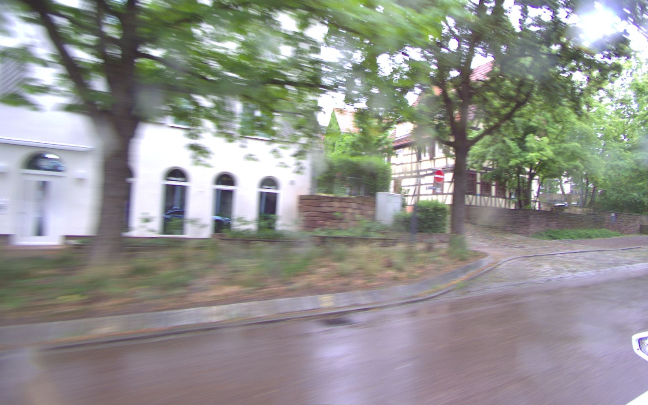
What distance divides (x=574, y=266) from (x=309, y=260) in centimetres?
763

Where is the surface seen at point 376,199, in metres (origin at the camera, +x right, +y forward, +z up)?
(2.24, 14.99, 0.25)

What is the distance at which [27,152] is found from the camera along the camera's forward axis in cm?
1039

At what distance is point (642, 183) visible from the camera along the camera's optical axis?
25.0m

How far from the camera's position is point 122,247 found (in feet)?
19.9

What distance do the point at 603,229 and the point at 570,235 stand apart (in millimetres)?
4234

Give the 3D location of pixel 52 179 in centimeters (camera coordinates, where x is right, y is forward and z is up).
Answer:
(-877, 1064, 79)

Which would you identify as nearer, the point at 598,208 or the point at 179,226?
the point at 179,226

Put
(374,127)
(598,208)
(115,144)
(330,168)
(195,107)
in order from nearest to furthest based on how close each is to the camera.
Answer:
1. (195,107)
2. (115,144)
3. (374,127)
4. (330,168)
5. (598,208)

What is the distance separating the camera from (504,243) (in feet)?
45.6

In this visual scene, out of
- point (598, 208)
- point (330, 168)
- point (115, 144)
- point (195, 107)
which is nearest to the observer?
point (195, 107)

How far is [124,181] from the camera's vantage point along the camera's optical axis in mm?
6075

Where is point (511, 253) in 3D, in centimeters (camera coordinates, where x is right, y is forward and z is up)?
(618, 1109, -155)

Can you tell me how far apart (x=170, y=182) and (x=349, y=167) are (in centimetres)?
718

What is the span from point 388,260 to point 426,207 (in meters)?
8.42

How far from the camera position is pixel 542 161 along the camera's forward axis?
687 inches

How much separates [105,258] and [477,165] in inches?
744

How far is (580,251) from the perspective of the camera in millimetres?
12244

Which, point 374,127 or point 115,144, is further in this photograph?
point 374,127

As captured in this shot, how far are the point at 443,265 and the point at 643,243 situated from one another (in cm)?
1513

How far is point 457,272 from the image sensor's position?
24.9 ft

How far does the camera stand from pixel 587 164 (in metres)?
16.1

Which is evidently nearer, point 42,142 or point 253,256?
point 253,256
